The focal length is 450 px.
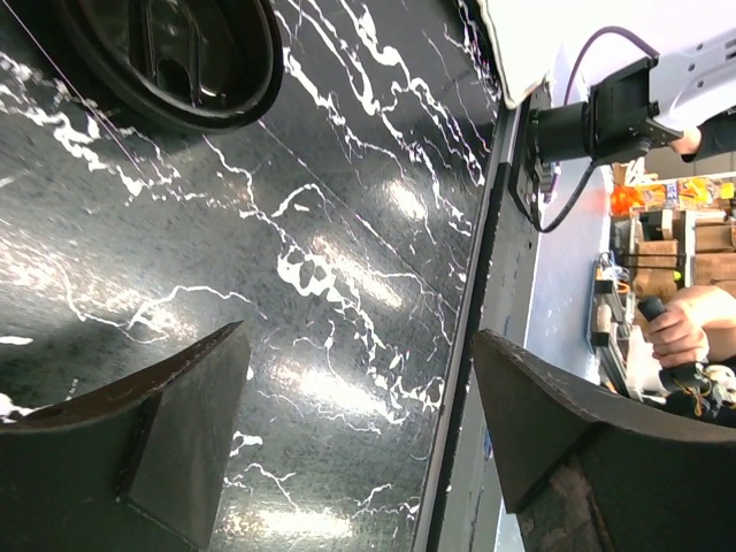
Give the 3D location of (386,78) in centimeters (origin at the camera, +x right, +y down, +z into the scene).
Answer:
(1.2, -14.0, 31.0)

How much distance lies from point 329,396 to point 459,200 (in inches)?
8.70

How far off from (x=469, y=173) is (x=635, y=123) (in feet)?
0.577

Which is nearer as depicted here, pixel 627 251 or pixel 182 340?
pixel 182 340

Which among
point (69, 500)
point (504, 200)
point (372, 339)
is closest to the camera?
point (69, 500)

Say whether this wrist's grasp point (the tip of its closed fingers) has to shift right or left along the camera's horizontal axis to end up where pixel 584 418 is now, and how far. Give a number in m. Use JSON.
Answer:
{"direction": "right", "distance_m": 0.039}

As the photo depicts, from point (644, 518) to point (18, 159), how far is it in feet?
0.612

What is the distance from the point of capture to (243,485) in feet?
0.693

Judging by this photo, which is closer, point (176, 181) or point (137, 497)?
point (137, 497)

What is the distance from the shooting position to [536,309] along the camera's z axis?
55.8 cm

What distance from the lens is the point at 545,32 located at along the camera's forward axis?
1.597 feet

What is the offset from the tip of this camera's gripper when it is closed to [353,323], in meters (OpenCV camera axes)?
(-0.008, 0.008, 0.130)

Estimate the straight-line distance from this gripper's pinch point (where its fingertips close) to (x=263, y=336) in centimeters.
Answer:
8.9

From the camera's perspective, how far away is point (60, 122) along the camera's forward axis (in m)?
0.152

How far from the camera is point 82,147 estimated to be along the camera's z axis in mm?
158

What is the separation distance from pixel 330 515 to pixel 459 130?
1.056ft

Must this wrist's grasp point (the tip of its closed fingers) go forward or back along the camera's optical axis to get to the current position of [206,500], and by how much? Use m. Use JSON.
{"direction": "back", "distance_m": 0.040}

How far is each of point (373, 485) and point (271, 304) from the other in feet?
0.488

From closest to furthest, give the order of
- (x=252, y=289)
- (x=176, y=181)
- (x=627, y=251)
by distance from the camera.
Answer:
(x=176, y=181)
(x=252, y=289)
(x=627, y=251)

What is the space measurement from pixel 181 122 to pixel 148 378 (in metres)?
0.106

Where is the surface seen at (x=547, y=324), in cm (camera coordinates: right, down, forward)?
(23.9, 6.0, 59.9)

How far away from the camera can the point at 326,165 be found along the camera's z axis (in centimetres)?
26.0

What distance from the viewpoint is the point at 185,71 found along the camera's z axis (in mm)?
177

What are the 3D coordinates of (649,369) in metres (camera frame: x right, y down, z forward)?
(0.643, 0.206, 1.021)

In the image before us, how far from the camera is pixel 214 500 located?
0.380 feet

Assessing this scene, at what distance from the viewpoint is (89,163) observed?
159mm

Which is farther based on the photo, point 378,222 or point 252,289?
point 378,222
